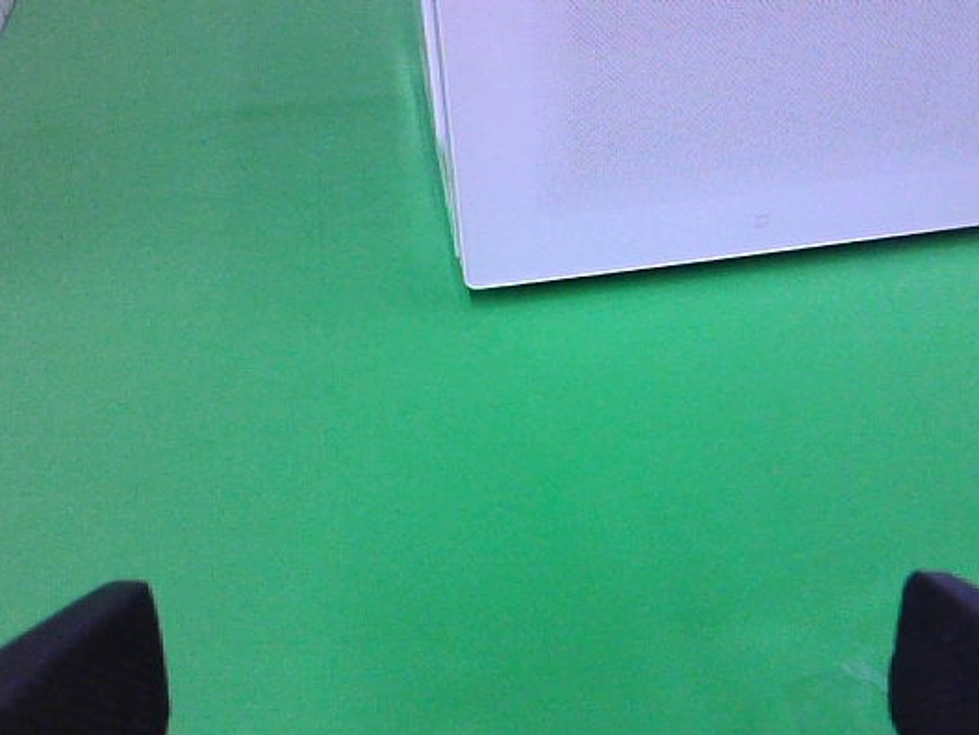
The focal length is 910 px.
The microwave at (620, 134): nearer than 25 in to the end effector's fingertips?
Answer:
Yep
